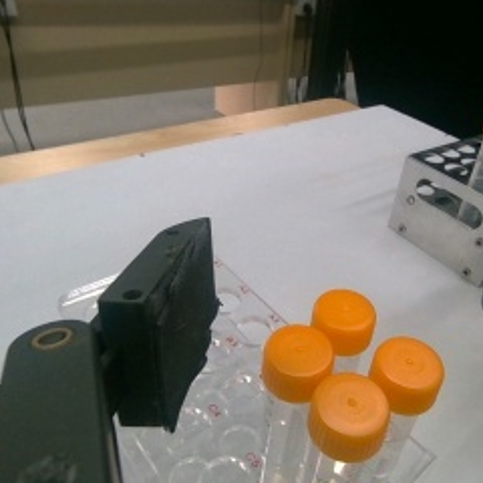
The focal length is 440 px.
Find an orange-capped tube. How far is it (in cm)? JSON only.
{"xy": [343, 310], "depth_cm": 14.1}
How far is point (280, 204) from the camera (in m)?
0.423
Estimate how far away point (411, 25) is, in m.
1.329
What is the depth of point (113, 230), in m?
0.359
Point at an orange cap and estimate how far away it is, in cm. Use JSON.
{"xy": [349, 409], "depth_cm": 11.2}
